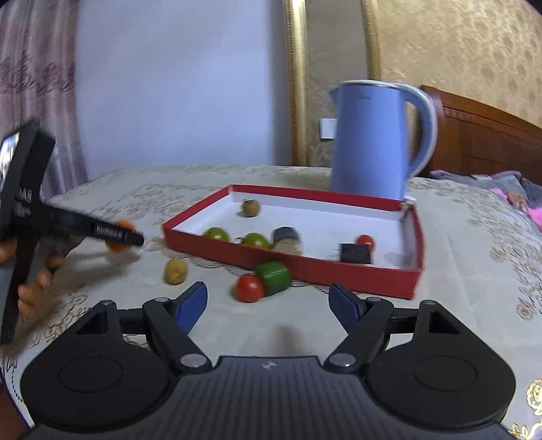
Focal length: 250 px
Operator: Compute the depth of the surface at x=454, y=97 in camera coordinates. Roughly is fine.
Robot: roughly 89 cm
Operator: how far away is the surface at x=476, y=240 from the camera in this shot
Roughly is fine.
Robot: roughly 30 cm
Operator: Give the depth of the surface at x=471, y=270 relative to the camera. Roughly is fine.
Robot: roughly 24 cm
Operator: Of the surface at x=271, y=298 and the surface at x=141, y=324, which is a longer way from the camera?
Robot: the surface at x=271, y=298
Operator: Depth of the surface at x=124, y=407 from the viewer? Roughly is fine.
Robot: roughly 4 cm
